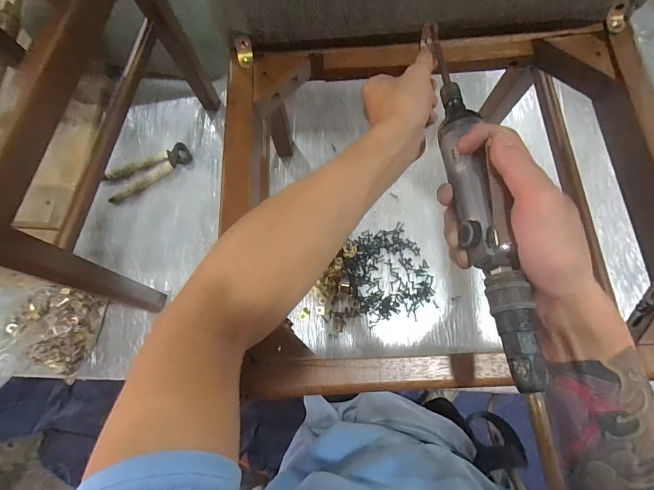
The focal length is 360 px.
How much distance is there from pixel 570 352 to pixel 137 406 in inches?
10.73

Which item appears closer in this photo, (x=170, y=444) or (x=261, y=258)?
(x=170, y=444)

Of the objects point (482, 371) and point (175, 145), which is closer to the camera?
point (482, 371)

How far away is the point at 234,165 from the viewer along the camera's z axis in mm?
346

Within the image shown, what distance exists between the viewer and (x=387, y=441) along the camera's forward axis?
385mm

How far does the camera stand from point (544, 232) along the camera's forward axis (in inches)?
8.88

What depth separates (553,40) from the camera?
38.4 cm

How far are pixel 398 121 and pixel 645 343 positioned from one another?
271 millimetres

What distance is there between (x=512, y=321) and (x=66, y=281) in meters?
0.54

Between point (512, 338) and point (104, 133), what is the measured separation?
557 millimetres

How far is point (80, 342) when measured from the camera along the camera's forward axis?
67.8 cm

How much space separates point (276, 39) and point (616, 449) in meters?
0.45

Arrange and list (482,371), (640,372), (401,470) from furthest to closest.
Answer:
(401,470) → (482,371) → (640,372)

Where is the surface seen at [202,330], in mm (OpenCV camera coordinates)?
(-77, 53, 225)

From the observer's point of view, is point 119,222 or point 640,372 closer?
point 640,372

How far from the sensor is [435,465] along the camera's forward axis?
34.9cm

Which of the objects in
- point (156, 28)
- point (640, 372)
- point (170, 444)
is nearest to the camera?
point (170, 444)

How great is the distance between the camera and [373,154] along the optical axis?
0.31 m

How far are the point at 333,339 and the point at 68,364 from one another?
0.50 meters

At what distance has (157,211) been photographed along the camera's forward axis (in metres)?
0.76

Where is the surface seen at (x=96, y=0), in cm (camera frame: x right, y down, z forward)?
(-28.5, -30.3, 44.8)

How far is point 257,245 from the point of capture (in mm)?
254

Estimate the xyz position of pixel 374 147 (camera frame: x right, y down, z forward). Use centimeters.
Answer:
(4.1, -8.5, 31.4)
